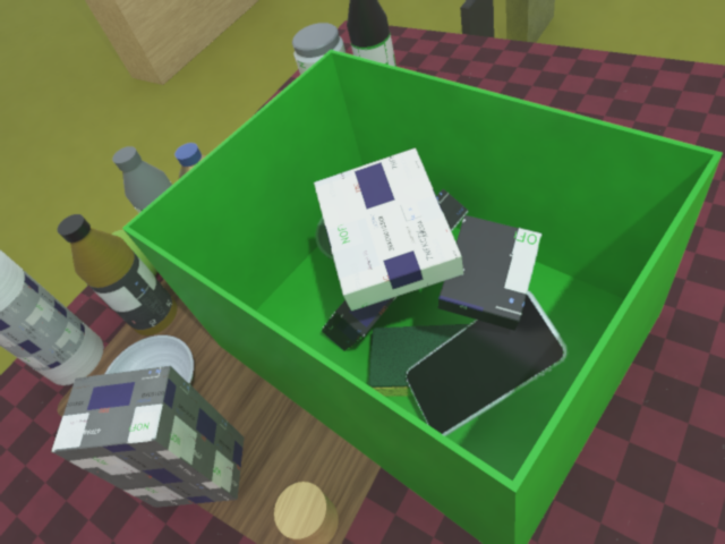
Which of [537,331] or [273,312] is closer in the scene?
[537,331]

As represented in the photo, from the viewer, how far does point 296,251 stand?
70.7 centimetres

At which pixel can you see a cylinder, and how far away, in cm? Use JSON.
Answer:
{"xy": [306, 515], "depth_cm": 48.9}

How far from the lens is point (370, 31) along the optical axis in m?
0.781

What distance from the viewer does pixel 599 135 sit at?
46.4 centimetres

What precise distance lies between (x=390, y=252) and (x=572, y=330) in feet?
0.809

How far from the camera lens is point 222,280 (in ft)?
2.055

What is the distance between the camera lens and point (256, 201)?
617mm

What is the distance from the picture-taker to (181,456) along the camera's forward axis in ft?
1.516

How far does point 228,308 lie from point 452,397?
0.223 m

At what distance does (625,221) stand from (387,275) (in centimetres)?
23.8

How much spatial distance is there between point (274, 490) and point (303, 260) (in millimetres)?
291

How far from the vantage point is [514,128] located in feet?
1.705

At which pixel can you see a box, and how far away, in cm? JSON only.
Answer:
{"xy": [151, 438], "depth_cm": 42.8}

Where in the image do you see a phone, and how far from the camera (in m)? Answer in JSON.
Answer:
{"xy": [484, 367], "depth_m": 0.503}

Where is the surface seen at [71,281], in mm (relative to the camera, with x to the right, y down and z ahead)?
(-1031, 34, 1955)

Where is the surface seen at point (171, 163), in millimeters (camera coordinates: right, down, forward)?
(-781, -443, 2256)

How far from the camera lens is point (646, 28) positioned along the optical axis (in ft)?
6.996

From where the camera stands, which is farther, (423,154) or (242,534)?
(423,154)

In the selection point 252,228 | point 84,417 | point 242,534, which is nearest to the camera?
point 84,417
